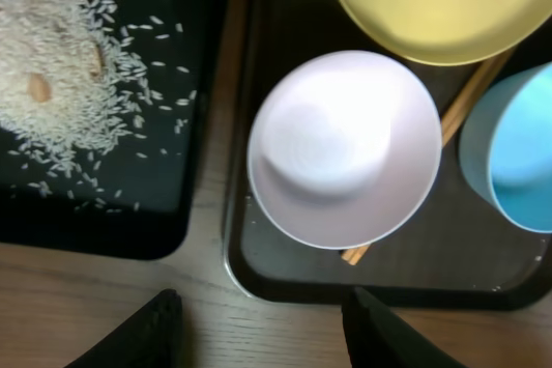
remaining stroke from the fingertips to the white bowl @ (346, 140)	16.2 cm
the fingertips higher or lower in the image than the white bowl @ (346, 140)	Lower
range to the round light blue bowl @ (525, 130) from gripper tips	27.6 cm
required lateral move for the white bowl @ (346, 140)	Right
